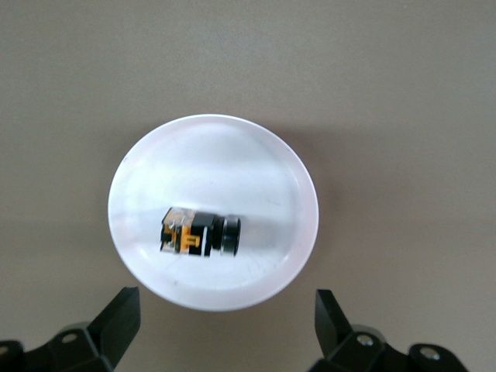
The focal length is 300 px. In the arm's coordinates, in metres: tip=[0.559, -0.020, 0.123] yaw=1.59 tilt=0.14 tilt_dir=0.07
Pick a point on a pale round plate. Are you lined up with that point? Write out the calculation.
Pale round plate: at (221, 164)
Spot straight below the gripper: (235, 228)
Gap right in the picture: about -0.012 m
Gap up in the picture: about 0.051 m
Picture right, in the arm's axes = (cos(yaw), sin(yaw)) = (cos(1.59), sin(1.59)) = (-0.019, 1.000)
Picture up, in the arm's axes = (-sin(yaw), cos(yaw)) = (-1.000, -0.019)
Move = gap right * picture right + gap up * picture up = -0.012 * (-0.019, 1.000) + 0.051 * (-1.000, -0.019) = (-0.051, -0.013) m
Goal = tip + move = (0.559, -0.020) + (-0.051, -0.013) = (0.508, -0.033) m
Distance to move = sqrt((-0.051)^2 + (-0.013)^2) = 0.053 m
Lined up (within 0.02 m)? 0.053 >= 0.02, so no
